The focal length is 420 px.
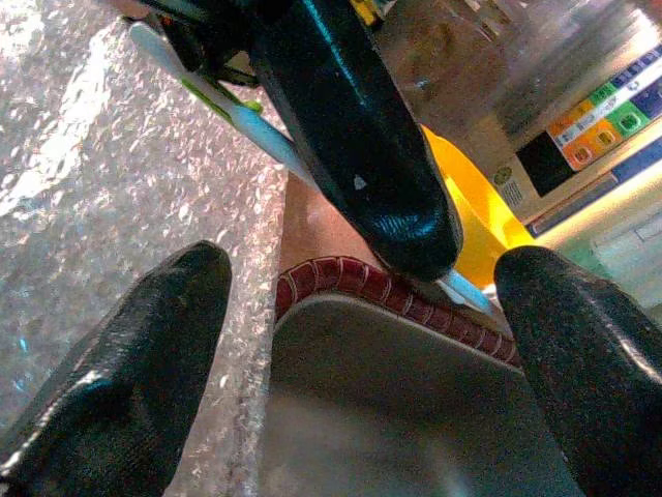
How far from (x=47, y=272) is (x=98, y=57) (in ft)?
0.367

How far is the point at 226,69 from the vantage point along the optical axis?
0.112 metres

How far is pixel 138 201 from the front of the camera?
0.470ft

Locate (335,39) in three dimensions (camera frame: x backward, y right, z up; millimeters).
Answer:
(-91, 2, 44)

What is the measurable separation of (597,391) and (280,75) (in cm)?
8.9

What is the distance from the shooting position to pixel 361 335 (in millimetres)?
273

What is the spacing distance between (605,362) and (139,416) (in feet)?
0.228

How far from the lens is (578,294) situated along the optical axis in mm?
73

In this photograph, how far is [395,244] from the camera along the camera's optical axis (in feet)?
0.330

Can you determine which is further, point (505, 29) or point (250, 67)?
point (505, 29)

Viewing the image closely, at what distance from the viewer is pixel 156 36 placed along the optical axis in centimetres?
11.0

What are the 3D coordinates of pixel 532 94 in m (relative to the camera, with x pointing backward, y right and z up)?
(-0.378, 0.188, 0.134)

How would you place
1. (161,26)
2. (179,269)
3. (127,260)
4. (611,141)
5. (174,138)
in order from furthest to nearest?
(611,141), (174,138), (127,260), (161,26), (179,269)

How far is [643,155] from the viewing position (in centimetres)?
30.1

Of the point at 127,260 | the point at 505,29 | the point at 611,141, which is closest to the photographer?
the point at 127,260

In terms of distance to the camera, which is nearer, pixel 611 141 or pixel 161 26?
pixel 161 26

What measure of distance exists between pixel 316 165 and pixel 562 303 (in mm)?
63

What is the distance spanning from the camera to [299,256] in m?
0.216

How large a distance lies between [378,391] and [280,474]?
9.4 centimetres

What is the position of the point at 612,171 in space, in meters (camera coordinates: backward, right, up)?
(-0.315, 0.219, 0.054)

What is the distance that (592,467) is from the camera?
0.066 m
